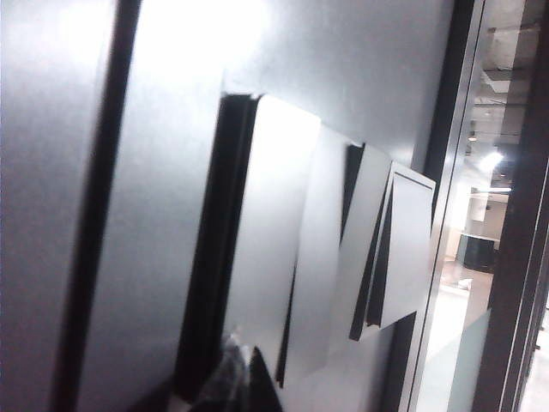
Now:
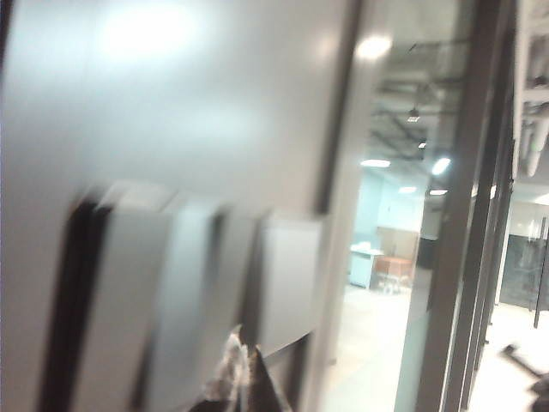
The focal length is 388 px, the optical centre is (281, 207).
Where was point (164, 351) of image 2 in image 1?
[301, 303]
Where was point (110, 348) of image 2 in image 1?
[254, 287]
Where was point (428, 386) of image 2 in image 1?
[486, 392]
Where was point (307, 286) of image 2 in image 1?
[421, 255]
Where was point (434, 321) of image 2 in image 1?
[494, 323]
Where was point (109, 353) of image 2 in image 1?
[253, 293]
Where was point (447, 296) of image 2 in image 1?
[509, 297]
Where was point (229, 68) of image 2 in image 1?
out of view
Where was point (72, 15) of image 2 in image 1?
out of view
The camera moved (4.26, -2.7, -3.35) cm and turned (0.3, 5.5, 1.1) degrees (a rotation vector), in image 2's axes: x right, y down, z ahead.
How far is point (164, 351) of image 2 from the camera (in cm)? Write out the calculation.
Match in image 1: (301, 303)
Lens distortion: small
Corrected for the turn = (301, 303) rotated by (-0.3, -5.5, -1.1) degrees = (266, 305)
Shift in x = 266 - 164 = 102 px
Pixels from centre = 266 - 281 = -15 px
Depth = (focal length * move right - pixels from centre * move ahead) / shift = (388 * 4.26 - (-15) * (-3.35)) / 102 = (1652.88 - 50.25) / 102 = 1602.63 / 102 = 15.7 cm
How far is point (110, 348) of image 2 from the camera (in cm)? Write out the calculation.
Match in image 1: (254, 287)
Lens distortion: small
Corrected for the turn = (254, 287) rotated by (-0.3, -5.5, -1.1) degrees = (218, 291)
Shift in x = 218 - 110 = 108 px
Pixels from centre = 218 - 281 = -63 px
Depth = (focal length * move right - pixels from centre * move ahead) / shift = (388 * 4.26 - (-63) * (-3.35)) / 108 = (1652.88 - 211.05) / 108 = 1441.83 / 108 = 13.4 cm
